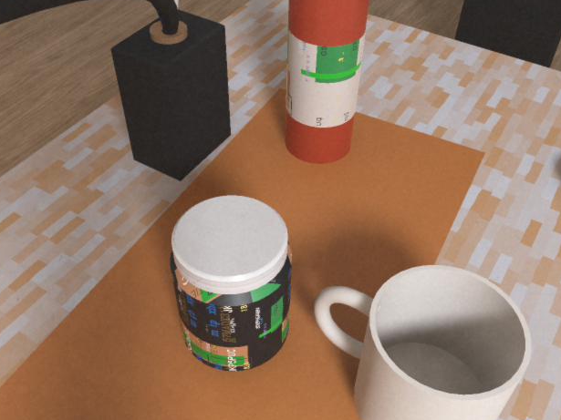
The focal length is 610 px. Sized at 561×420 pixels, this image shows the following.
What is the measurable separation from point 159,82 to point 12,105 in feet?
4.968

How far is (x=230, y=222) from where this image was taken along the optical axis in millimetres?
350

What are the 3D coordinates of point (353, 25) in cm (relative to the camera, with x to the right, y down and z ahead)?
(5.3, -13.5, 44.4)

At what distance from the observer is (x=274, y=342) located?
37.9 cm

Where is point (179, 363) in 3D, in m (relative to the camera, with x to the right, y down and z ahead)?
(-0.065, 0.100, 0.393)

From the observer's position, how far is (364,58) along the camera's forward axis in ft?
2.144

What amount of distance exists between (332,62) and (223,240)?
189 millimetres

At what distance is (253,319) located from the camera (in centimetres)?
34.7

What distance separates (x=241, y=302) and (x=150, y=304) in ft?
0.378

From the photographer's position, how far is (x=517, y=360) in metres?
0.321

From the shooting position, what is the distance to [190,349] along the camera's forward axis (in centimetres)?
38.9

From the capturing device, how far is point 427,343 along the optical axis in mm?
401

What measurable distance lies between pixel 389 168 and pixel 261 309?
0.233 meters

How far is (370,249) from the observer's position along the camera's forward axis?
0.464 m

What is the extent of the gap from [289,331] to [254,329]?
62 mm

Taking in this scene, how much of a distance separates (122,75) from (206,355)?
0.738ft

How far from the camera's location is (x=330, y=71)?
0.465 meters

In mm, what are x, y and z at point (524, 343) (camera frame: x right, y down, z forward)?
(126, 70, 316)
